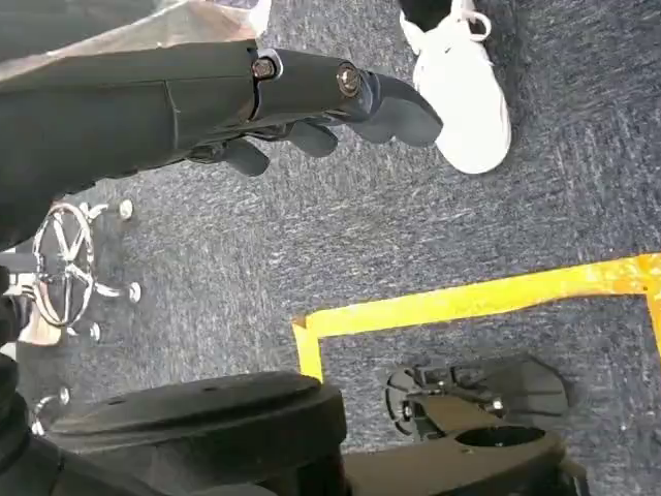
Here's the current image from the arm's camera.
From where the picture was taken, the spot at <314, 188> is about 74.8 centimetres away.
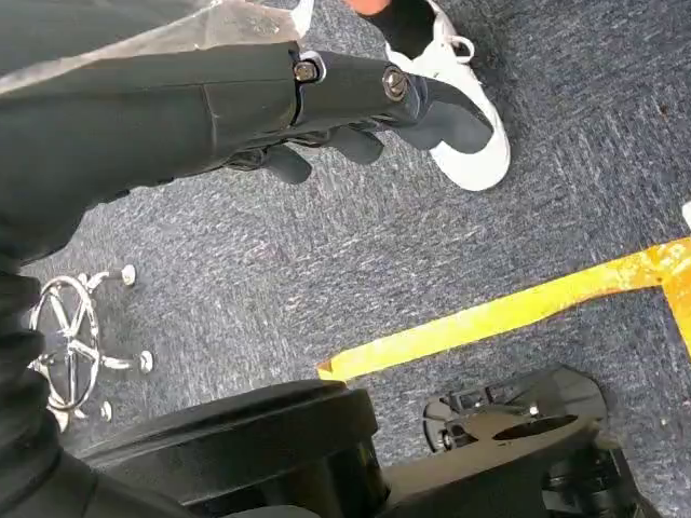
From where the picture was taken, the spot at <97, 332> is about 109.7 centimetres away.
